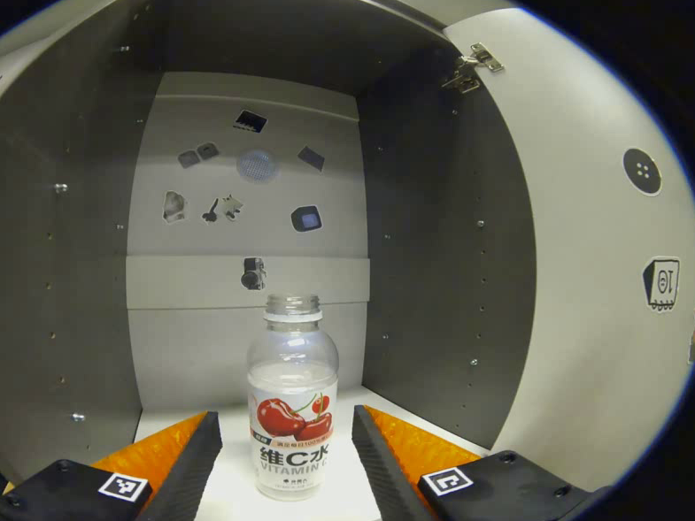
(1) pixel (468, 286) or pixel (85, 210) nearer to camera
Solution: Should be pixel (85, 210).
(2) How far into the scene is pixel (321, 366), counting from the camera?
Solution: It's roughly 16.5 cm from the lens.
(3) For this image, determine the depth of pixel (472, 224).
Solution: Its depth is about 29.5 cm.
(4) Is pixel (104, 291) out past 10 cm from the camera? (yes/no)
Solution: yes
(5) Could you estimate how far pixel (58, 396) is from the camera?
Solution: 7.8 cm.
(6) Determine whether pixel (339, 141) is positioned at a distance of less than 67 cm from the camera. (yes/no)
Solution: yes
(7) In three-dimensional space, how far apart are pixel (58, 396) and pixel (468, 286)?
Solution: Roughly 37.0 cm.
